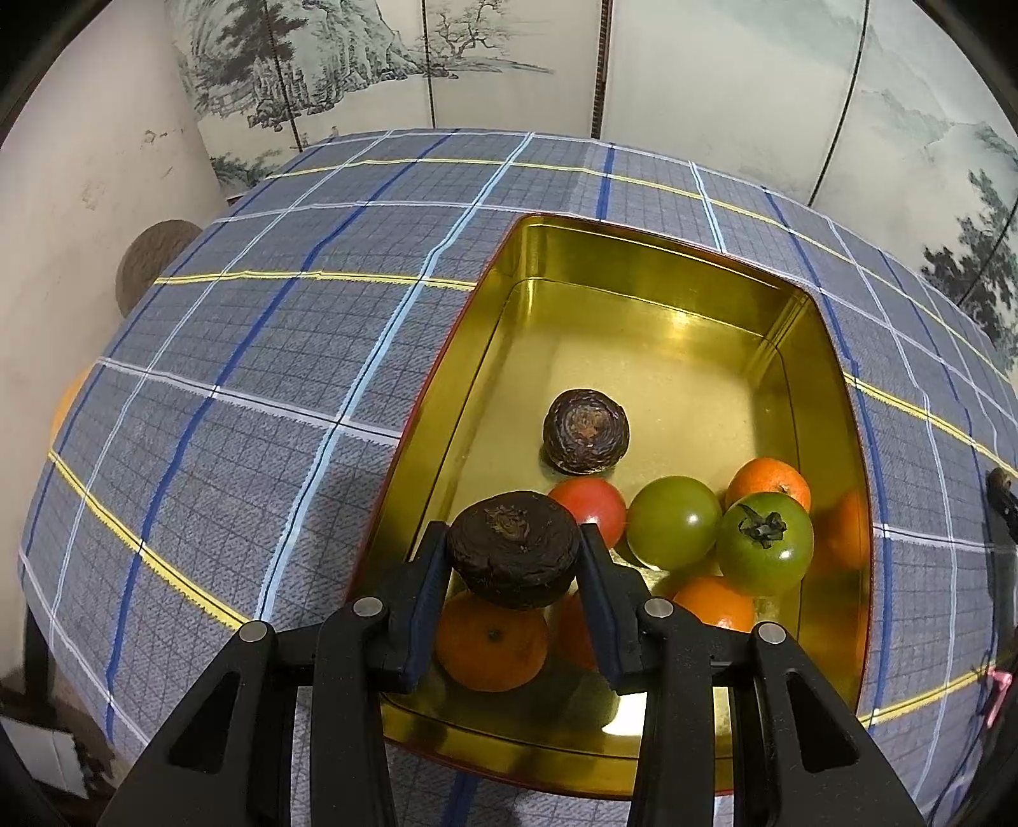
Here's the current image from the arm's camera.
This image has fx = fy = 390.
Q: Which direction, right or left from the camera's perspective, does the dark brown round fruit @ <514, 546> travel if someone pushes it directly toward the green tomato @ <765, 538>?
A: right
Q: Is a right pan the correct fix for the green tomato @ <765, 538> being off-centre?
A: yes
